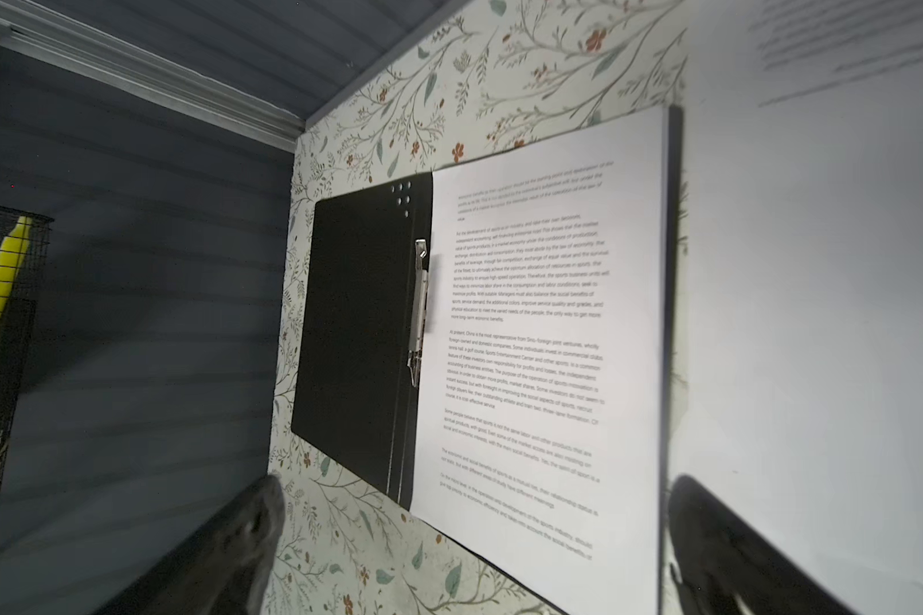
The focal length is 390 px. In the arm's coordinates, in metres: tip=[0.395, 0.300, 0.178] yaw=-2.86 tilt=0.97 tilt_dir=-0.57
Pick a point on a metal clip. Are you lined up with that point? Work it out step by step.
Metal clip: pixel (422, 242)
Going straight down, the gripper lands at: (684, 421)
Offset right in the picture ~ -0.209 m
Offset up in the picture ~ 0.138 m
Picture right, in the arm's axes = (cos(yaw), sin(yaw)) = (cos(-2.86), sin(-2.86)) = (-0.961, -0.278)
Picture up, in the arm's axes = (-sin(yaw), cos(yaw)) = (0.278, -0.961)
Move = offset right * picture right + offset up * picture up = -0.209 * (-0.961, -0.278) + 0.138 * (0.278, -0.961) = (0.239, -0.075) m
New position = tip + move = (0.395, 0.300) + (0.239, -0.075) = (0.634, 0.225) m
Length of the move = sqrt(0.239**2 + (-0.075)**2) = 0.250 m
Lined up (within 0.02 m)? 0.250 >= 0.02, so no
